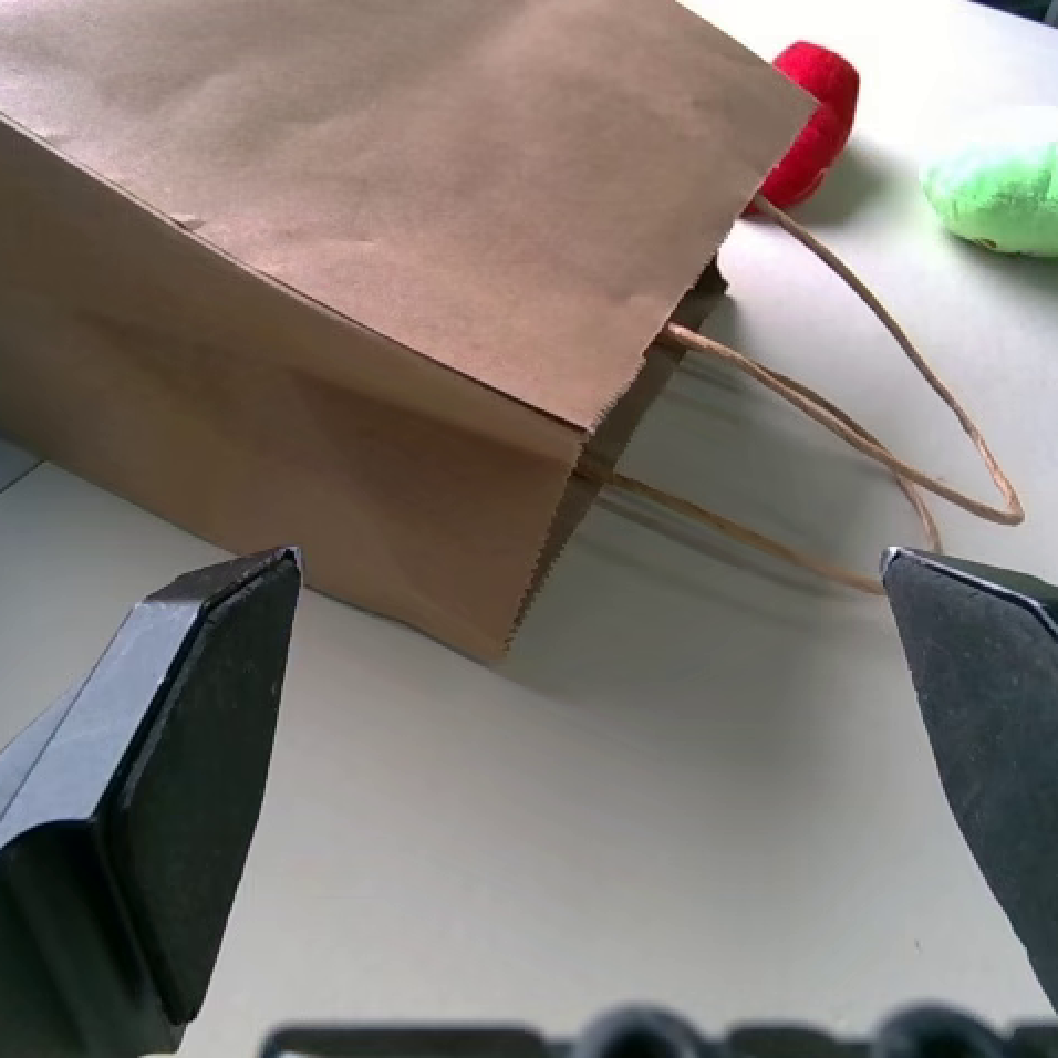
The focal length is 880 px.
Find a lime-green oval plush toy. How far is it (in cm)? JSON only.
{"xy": [1048, 182], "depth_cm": 34.2}
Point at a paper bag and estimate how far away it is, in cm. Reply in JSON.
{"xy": [319, 275], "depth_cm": 16.2}
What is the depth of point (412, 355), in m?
0.156
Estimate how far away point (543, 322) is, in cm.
16.9
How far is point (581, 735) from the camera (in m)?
0.202
